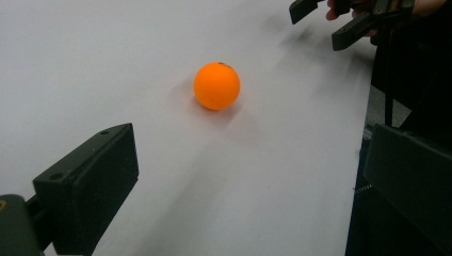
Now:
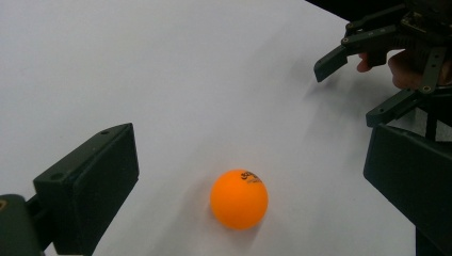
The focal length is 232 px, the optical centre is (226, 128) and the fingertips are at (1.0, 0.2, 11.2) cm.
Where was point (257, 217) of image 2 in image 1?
[232, 97]
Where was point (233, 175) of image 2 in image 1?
[212, 62]
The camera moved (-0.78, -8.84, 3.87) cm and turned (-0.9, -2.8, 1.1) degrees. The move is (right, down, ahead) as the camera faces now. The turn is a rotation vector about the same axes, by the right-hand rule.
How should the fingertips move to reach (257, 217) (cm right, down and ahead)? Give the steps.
Same point in image 1: (232, 97)
Lens distortion: small
Corrected for the turn = (232, 97) rotated by (0.9, 2.8, -1.1) degrees = (243, 93)
Shift in y = 93 − 217 = -124 px
Pixels from centre = 93 − 128 = -35 px
Depth = (focal length × move down − pixels from centre × move ahead) / shift = (232 × (-8.84) − (-35) × 3.87) / (-124) = (-2050.88 − (-135.45)) / (-124) = -1915.43 / (-124) = 15.4 cm
Right of the camera = (x − centre x) × depth / focal length = (257 − 226) × 15.4 / 232 = 2.1 cm
Down from the camera = (y − centre y) × depth / focal length = (217 − 128) × 15.4 / 232 = 5.9 cm
Offset = (right, down, depth) − fingertips = (2.1, 5.9, 15.4) − (1.0, 0.2, 11.2) = (1.1, 5.7, 4.2) cm
Between the fingers? no
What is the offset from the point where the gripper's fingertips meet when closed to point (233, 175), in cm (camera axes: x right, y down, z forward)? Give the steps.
Same point in image 1: (212, 62)
Lens distortion: small
Corrected for the turn = (212, 62) rotated by (0.9, 2.8, -1.1) degrees = (222, 58)
Shift in y = 58 − 175 = -117 px
Pixels from centre = 58 − 128 = -70 px
Depth = (focal length × move down − pixels from centre × move ahead) / shift = (232 × (-8.84) − (-70) × 3.87) / (-117) = (-2050.88 − (-270.9)) / (-117) = -1779.98 / (-117) = 15.2 cm
Right of the camera = (x − centre x) × depth / focal length = (233 − 226) × 15.2 / 232 = 0.5 cm
Down from the camera = (y − centre y) × depth / focal length = (175 − 128) × 15.2 / 232 = 3.1 cm
Offset = (right, down, depth) − fingertips = (0.5, 3.1, 15.2) − (1.0, 0.2, 11.2) = (-0.5, 2.9, 4.0) cm
Between the fingers? no
